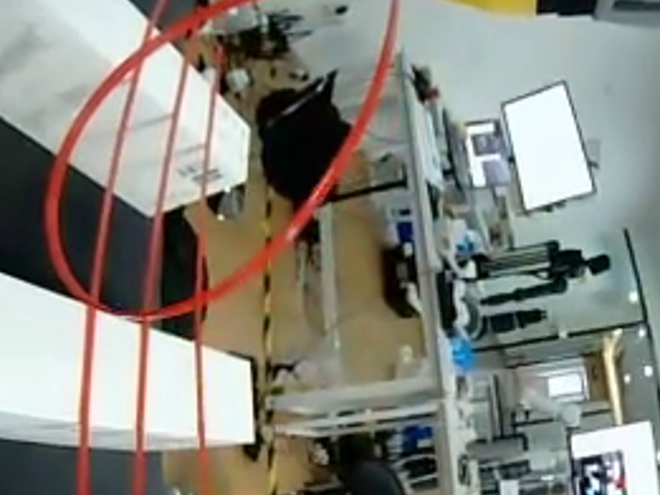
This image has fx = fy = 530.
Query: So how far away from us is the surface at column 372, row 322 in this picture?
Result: Roughly 3.55 m from the viewpoint.
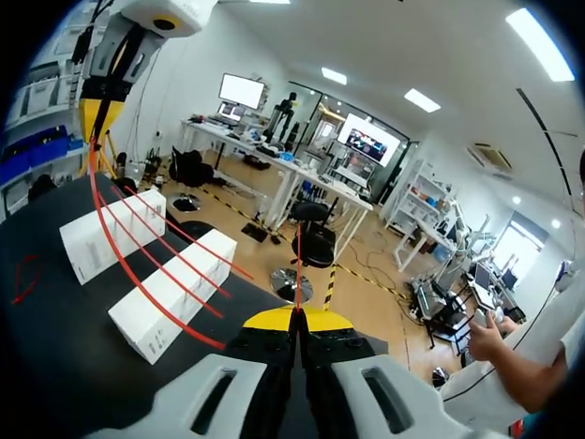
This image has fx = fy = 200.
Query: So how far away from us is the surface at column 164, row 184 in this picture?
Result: Roughly 1.99 m from the viewpoint.
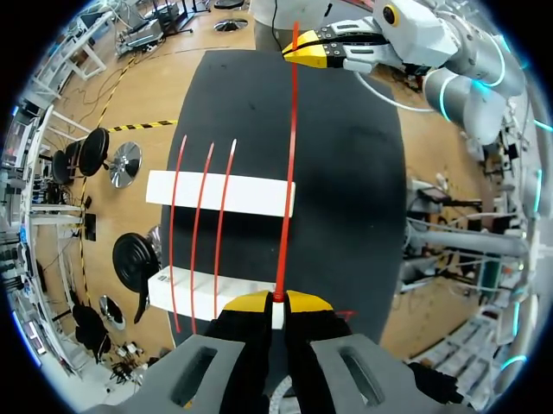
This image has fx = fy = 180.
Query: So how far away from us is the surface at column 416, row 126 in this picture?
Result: Roughly 1.45 m from the viewpoint.
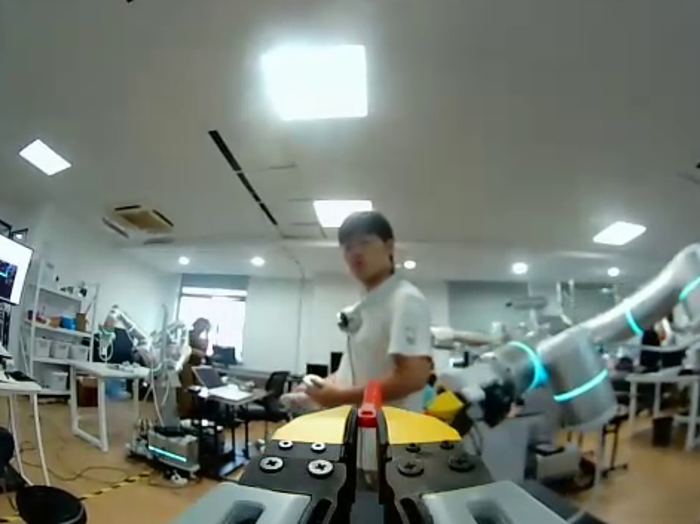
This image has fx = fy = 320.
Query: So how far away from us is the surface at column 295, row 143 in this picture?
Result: Roughly 2.29 m from the viewpoint.
